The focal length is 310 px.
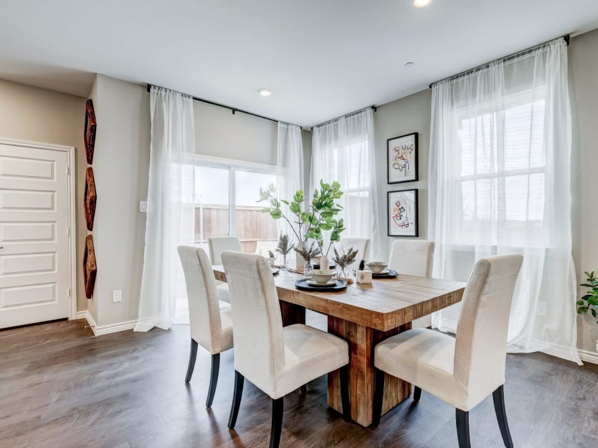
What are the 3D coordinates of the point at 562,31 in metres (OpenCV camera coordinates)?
(2.09, -1.53, 2.41)

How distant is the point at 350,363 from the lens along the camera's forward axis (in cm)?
178

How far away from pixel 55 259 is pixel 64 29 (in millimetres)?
2437

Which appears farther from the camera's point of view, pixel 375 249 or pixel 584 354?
pixel 375 249

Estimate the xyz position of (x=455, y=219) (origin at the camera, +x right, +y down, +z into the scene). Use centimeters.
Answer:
(162, -4, 317)

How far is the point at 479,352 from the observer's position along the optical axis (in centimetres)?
134

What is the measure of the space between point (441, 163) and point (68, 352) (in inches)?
156

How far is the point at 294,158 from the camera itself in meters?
4.74

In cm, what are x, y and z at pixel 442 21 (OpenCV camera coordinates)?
(107, -150, 229)

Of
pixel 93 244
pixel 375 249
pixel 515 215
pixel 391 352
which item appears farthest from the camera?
pixel 375 249

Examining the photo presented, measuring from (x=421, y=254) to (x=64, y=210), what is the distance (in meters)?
3.90

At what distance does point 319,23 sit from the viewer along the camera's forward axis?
7.69ft

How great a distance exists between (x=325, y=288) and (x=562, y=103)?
2.52 meters

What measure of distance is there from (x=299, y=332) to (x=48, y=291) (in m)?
3.32

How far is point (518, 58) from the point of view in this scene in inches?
108

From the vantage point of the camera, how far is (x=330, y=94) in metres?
3.65

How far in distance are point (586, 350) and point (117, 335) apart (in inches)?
166

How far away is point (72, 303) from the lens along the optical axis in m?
3.75

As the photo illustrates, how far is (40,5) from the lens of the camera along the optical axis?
2.21 meters

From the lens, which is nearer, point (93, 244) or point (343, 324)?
point (343, 324)

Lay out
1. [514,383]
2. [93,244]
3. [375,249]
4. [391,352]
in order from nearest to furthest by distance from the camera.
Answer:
[391,352] < [514,383] < [93,244] < [375,249]

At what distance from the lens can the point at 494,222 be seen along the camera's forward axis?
2.88 meters
